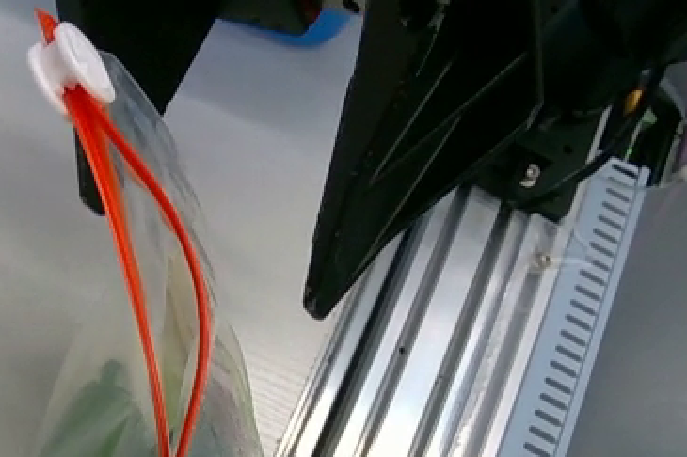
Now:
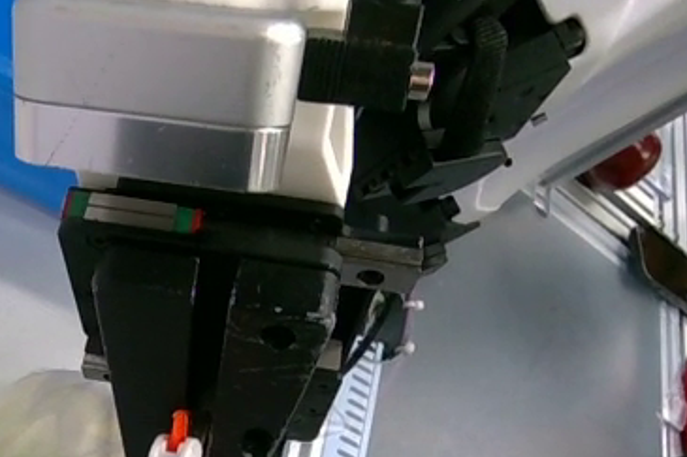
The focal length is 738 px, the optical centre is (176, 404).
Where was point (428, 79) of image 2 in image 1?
moved
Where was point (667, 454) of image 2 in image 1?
out of view
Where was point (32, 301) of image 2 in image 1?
[215, 111]
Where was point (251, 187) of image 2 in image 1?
out of view
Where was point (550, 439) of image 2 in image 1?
out of view
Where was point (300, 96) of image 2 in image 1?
out of view
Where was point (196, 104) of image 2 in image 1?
out of view
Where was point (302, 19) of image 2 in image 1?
out of view
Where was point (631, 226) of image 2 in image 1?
out of view
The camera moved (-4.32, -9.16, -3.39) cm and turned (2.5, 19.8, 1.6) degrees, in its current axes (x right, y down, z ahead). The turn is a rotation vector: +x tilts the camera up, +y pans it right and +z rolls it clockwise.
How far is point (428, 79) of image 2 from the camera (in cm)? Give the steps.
Same point in image 1: it moved, so can't triangulate
Depth by eye ≈ 10.7 cm
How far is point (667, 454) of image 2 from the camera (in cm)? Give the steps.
Same point in image 1: out of view, so can't triangulate
Depth by eye ≈ 76.7 cm
